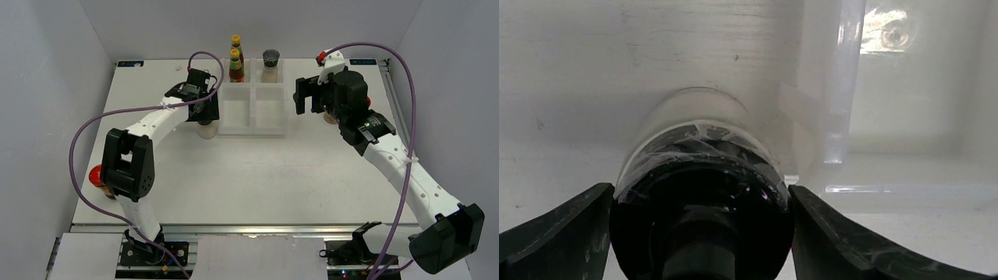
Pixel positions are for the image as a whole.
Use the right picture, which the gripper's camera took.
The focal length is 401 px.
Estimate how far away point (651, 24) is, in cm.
20.6
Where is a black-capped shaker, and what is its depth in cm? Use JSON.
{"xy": [699, 251], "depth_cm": 9.1}
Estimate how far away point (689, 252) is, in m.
0.09
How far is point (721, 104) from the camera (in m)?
0.20
